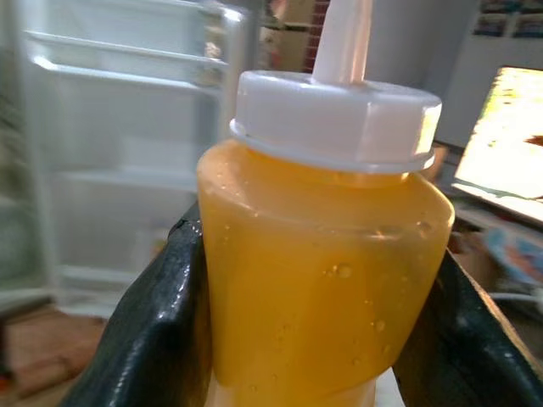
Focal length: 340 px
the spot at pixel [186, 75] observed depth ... 61 cm
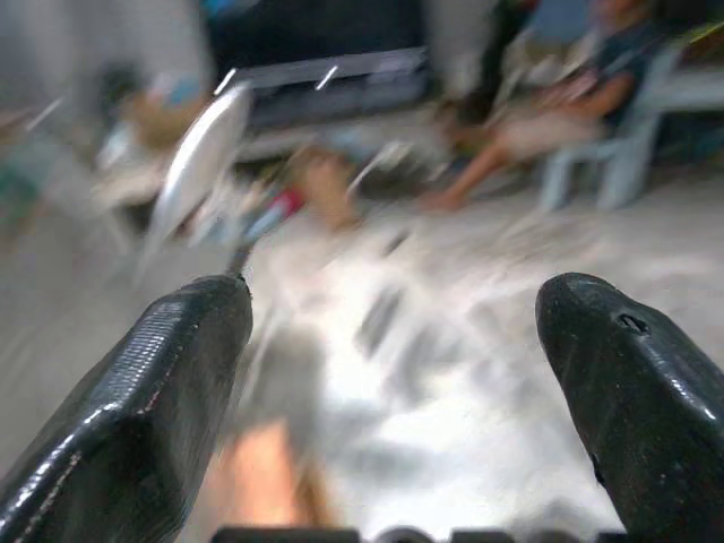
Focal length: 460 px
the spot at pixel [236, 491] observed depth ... 80 cm
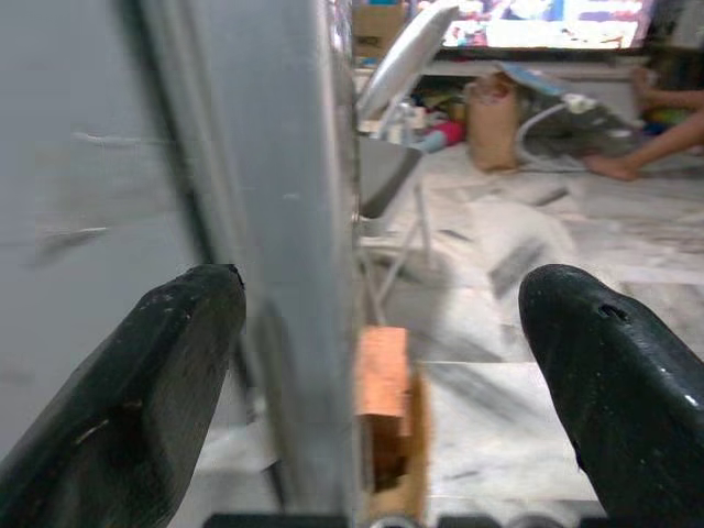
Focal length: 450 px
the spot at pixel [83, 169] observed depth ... 11 cm
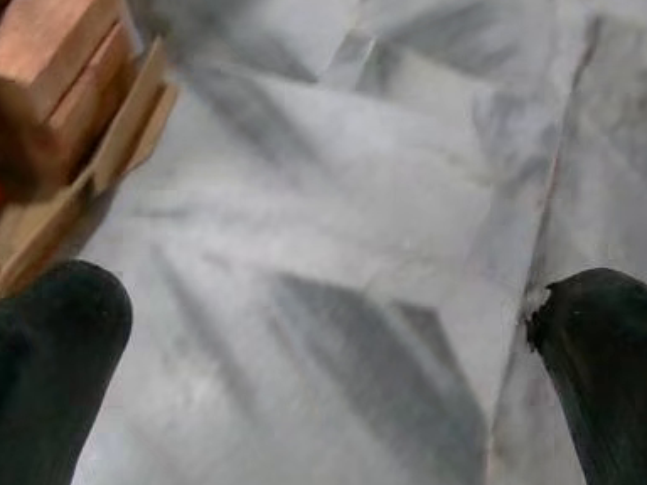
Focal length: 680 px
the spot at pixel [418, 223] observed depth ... 92 cm
